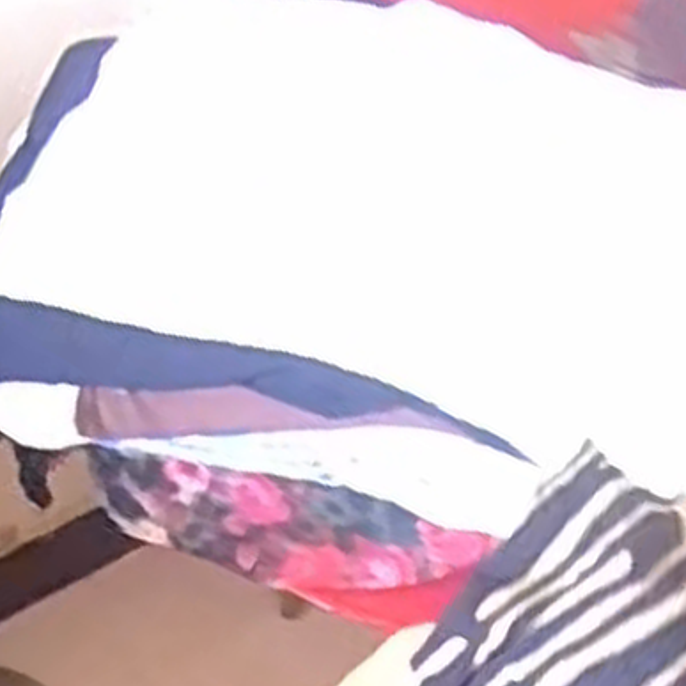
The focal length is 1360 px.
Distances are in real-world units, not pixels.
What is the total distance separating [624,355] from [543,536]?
0.421 metres

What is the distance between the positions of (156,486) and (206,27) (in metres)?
0.290

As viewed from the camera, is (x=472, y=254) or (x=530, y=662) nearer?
(x=530, y=662)

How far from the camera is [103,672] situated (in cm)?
163.6

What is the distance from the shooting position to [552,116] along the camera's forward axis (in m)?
0.855

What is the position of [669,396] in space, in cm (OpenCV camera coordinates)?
(18.2, 2.9, 74.8)

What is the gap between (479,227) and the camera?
0.835 meters

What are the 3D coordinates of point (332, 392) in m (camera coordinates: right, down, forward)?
(-0.005, 0.027, 0.732)

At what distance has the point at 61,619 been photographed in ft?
5.322

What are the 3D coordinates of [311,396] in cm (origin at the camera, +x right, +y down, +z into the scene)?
(-1.7, 2.9, 73.8)

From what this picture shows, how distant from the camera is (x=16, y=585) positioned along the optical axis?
156.9 cm

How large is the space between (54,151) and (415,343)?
0.243 meters

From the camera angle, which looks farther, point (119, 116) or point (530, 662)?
point (119, 116)

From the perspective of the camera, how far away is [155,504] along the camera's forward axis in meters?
0.878

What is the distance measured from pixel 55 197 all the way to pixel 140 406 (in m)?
0.141

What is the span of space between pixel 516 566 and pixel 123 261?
19.97 inches

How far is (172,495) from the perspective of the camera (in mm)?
869

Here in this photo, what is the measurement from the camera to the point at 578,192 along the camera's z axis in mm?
832

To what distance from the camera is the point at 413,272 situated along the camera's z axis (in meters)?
0.835

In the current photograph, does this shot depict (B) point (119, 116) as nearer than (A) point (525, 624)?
No

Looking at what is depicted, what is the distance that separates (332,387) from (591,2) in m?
0.546
